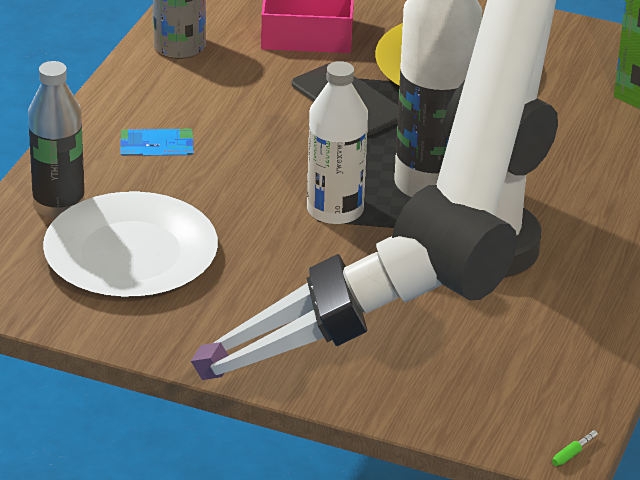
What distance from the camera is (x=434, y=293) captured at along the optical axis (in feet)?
8.880

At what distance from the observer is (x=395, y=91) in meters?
3.026

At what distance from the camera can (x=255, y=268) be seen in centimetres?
273.4

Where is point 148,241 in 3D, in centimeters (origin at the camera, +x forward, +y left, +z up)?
(276.2, 19.3, -0.2)

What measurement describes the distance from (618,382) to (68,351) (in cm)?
58.4

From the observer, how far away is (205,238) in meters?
2.755

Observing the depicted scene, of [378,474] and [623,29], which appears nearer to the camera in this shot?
[623,29]

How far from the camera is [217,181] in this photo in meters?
2.866

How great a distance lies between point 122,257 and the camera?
2.737 metres

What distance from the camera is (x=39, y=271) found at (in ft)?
8.923

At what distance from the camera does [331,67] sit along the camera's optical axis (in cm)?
271.7

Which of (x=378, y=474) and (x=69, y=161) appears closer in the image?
(x=69, y=161)

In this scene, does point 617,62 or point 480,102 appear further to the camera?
point 617,62

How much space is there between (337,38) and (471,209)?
73.2 centimetres

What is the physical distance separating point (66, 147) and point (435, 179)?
426mm

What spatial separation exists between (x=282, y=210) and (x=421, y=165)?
0.551 ft

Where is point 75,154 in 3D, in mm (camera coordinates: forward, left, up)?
(2760, 275, 96)
